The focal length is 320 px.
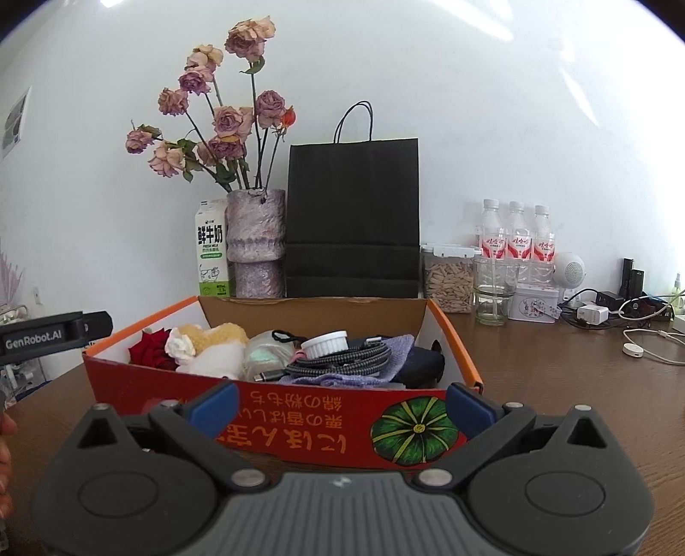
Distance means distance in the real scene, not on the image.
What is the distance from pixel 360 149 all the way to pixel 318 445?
52.1 centimetres

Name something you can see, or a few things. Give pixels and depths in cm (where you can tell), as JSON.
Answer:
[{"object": "black paper bag", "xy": [353, 218], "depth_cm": 56.9}, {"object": "small white ribbed cup", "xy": [324, 343], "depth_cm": 26.4}, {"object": "coiled grey braided cable", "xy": [343, 364]}, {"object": "dark navy pouch", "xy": [422, 364], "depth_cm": 26.2}]

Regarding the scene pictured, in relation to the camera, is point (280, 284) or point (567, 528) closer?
point (567, 528)

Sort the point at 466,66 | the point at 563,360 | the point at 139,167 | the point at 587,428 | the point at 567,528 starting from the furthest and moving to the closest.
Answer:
the point at 139,167, the point at 466,66, the point at 563,360, the point at 587,428, the point at 567,528

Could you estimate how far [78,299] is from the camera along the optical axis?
0.894 m

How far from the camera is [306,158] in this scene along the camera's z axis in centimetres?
56.3

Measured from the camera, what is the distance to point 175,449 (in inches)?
2.59

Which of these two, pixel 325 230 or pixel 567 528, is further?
pixel 325 230

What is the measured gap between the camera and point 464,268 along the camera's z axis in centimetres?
55.4

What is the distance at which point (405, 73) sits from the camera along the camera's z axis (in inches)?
22.00

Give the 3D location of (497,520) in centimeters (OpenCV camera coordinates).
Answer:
(2.6, 3.6, 4.0)

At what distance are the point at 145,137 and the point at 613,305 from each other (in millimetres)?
1100

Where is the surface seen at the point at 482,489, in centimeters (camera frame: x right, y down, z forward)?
(2.6, 3.4, 4.9)

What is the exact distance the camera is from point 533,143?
55.0 centimetres

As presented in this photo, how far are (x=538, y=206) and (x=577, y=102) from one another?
0.331 meters

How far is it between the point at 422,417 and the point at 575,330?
468 millimetres

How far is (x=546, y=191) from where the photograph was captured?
57.5cm

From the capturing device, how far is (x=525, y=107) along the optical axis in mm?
530
